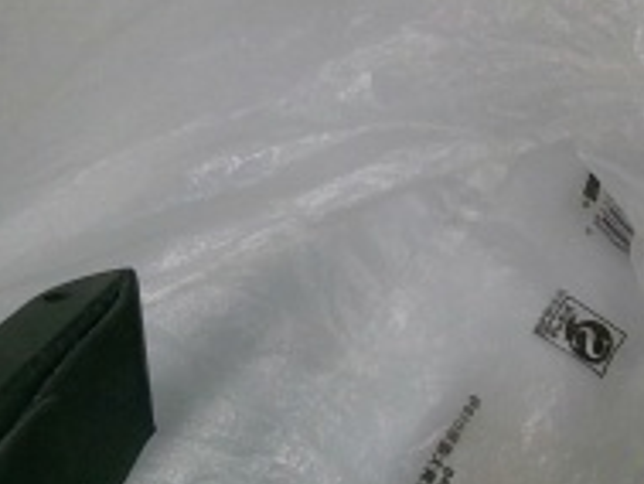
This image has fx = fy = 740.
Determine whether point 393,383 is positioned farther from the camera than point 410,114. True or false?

false

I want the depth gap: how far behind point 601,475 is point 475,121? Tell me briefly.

Measured from the camera, point 475,121 sits behind point 601,475 by 3.9 centimeters.

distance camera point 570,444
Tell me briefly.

Point 570,444 lies at roughly 17.7 centimeters from the camera.

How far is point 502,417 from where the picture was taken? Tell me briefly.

Point 502,417 appears at a camera distance of 17.6 centimeters.

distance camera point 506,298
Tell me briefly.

Seen from the camera, point 506,298 lies at a depth of 19.0 centimeters.

